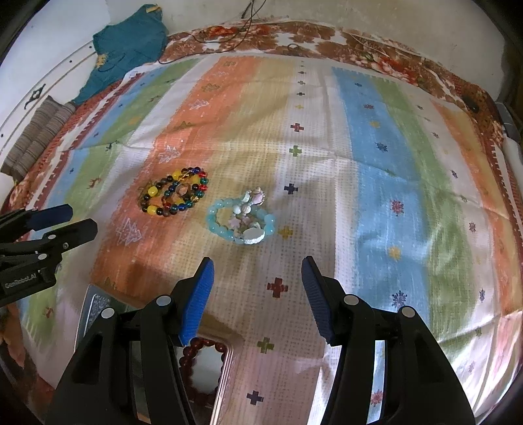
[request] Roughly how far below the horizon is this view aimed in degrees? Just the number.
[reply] 63
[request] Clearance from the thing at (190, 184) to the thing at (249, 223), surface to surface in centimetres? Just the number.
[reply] 2.1
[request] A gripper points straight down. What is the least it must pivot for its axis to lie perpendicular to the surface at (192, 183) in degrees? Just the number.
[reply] 8
